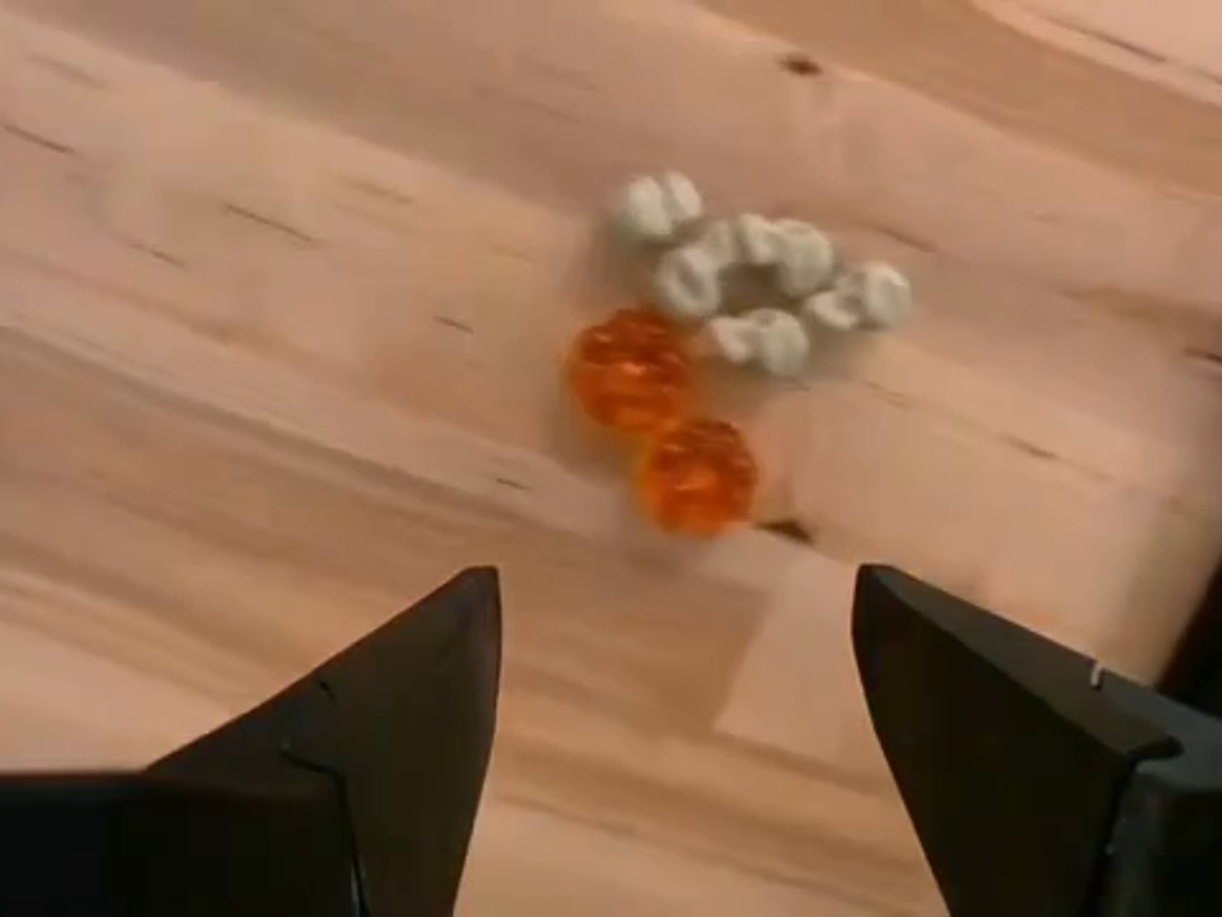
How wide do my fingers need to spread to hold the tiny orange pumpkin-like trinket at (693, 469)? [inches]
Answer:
approx. 0.9 in
